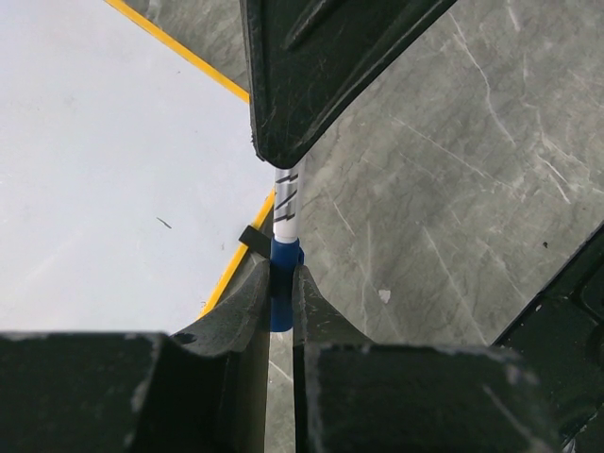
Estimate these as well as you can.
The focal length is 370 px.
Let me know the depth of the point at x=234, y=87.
24.7 centimetres
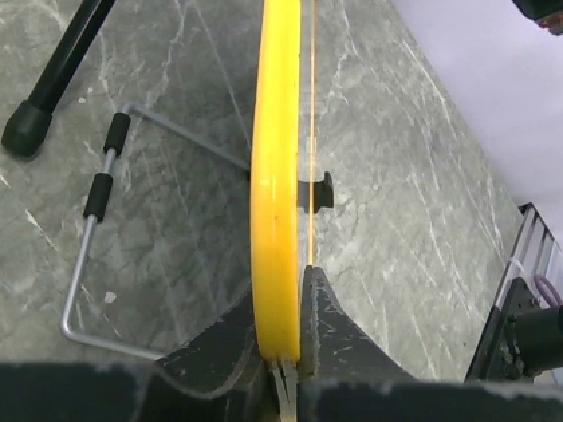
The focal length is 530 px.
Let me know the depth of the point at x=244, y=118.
41.5 centimetres
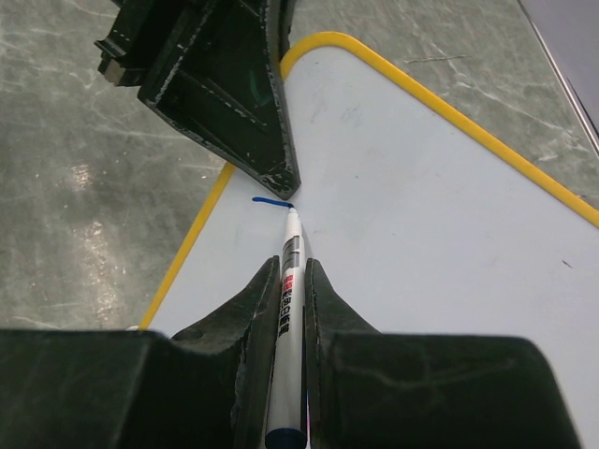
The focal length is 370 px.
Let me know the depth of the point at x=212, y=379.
4.8 centimetres
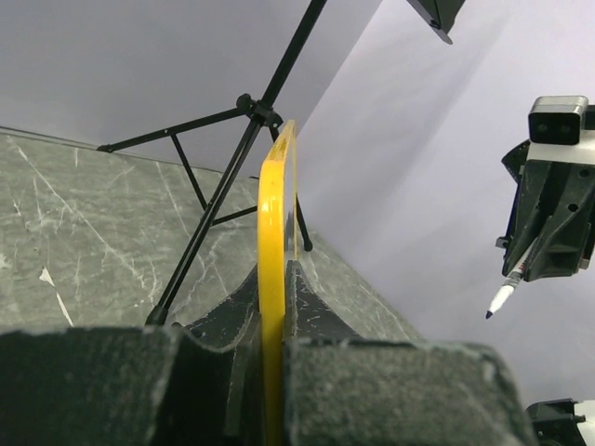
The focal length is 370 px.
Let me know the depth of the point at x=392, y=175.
82.0 centimetres
